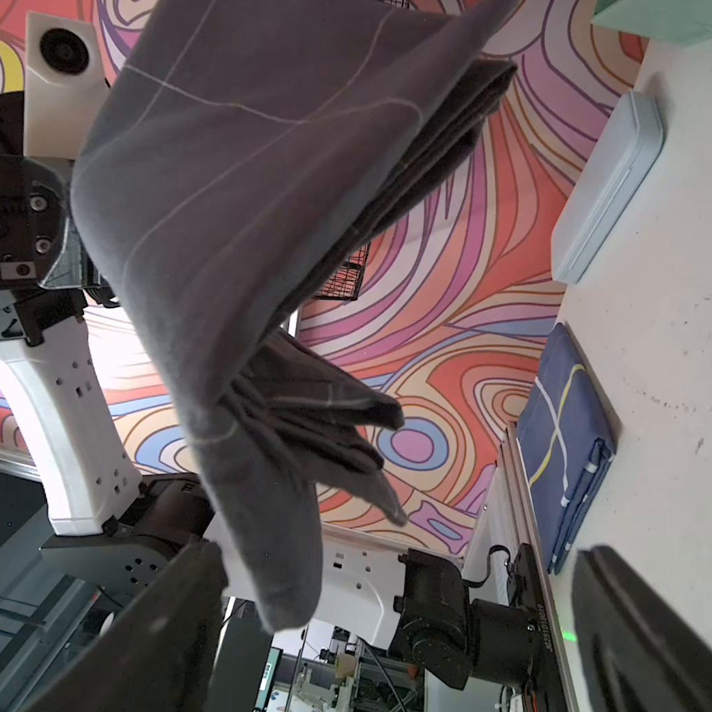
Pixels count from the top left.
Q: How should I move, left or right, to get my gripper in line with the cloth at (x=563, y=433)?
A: right
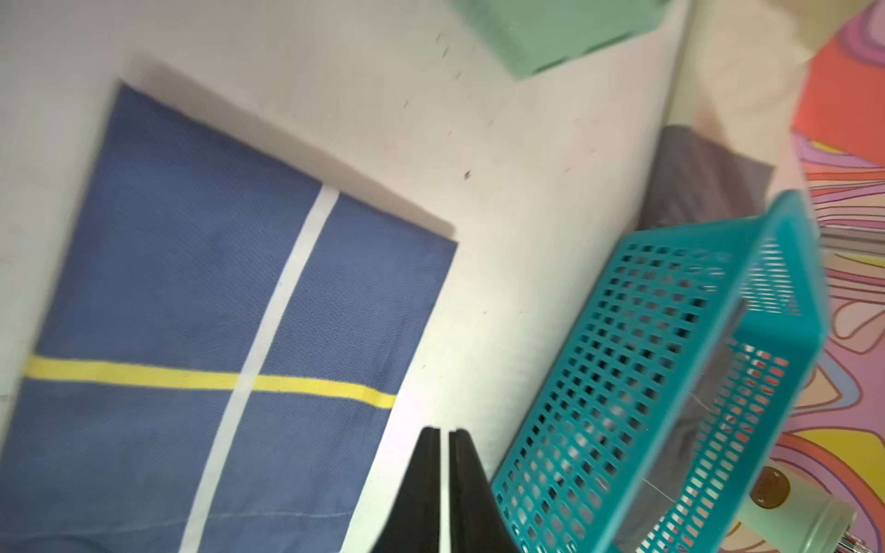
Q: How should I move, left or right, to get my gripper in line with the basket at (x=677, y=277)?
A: right
